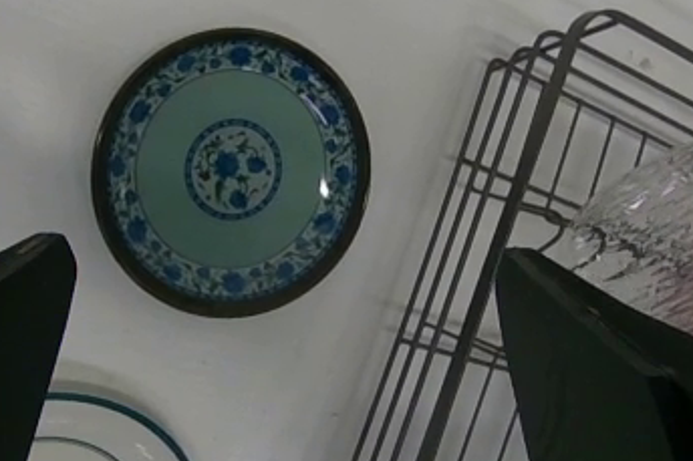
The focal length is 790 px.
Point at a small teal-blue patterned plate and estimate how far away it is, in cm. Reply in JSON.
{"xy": [234, 149], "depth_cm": 42.0}
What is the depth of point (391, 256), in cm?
46.8
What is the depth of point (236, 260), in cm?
42.6
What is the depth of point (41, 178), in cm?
38.5
